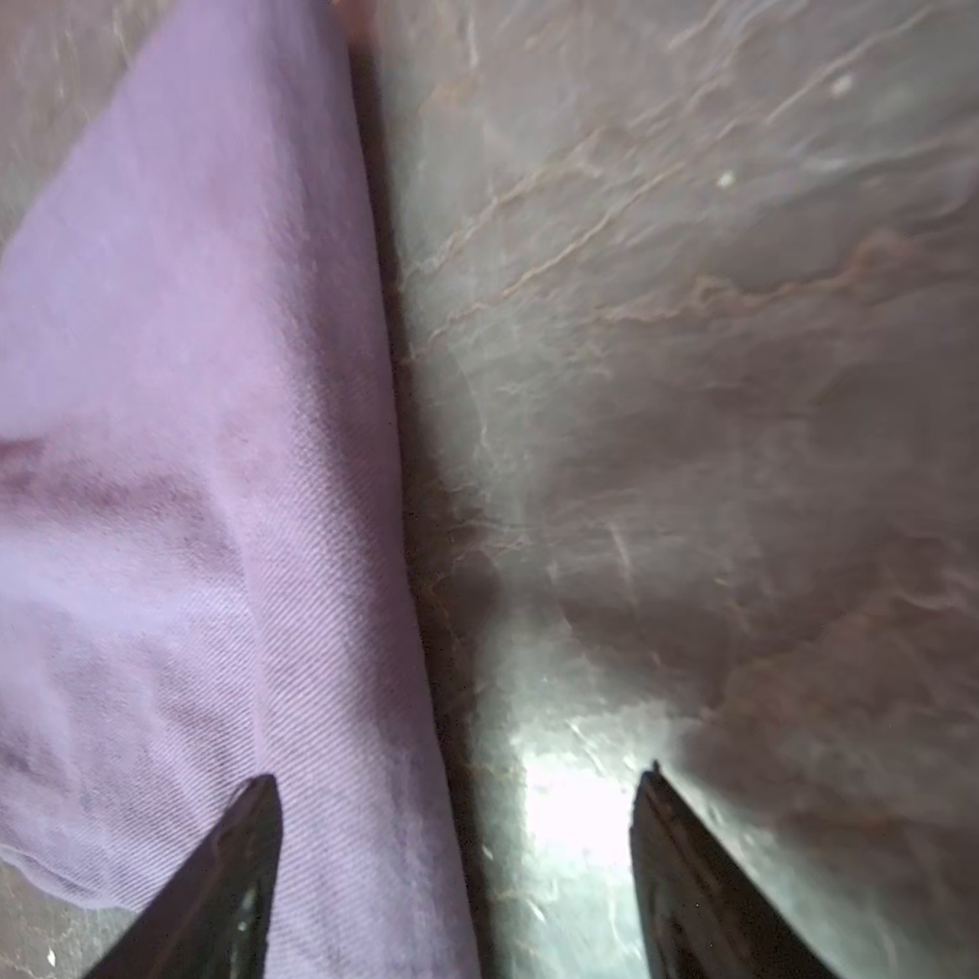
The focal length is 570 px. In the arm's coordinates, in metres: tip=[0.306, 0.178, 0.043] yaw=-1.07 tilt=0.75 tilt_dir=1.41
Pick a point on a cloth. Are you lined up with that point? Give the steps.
Cloth: pixel (91, 508)
Spot straight below the gripper: (540, 742)
Gap right in the picture ≈ -0.128 m
Gap up in the picture ≈ 0.044 m
Picture right, in the arm's axes = (cos(yaw), sin(yaw)) = (cos(-1.07), sin(-1.07)) = (0.480, -0.877)
Picture up, in the arm's axes = (-sin(yaw), cos(yaw)) = (0.877, 0.480)
Move = gap right × picture right + gap up × picture up = -0.128 × (0.480, -0.877) + 0.044 × (0.877, 0.480) = (-0.023, 0.133) m
New position = tip + move = (0.306, 0.178) + (-0.023, 0.133) = (0.283, 0.311) m
Distance to move = √((-0.023)² + 0.133²) = 0.135 m
Lined up (within 0.02 m)? 0.135 ≥ 0.02, so no
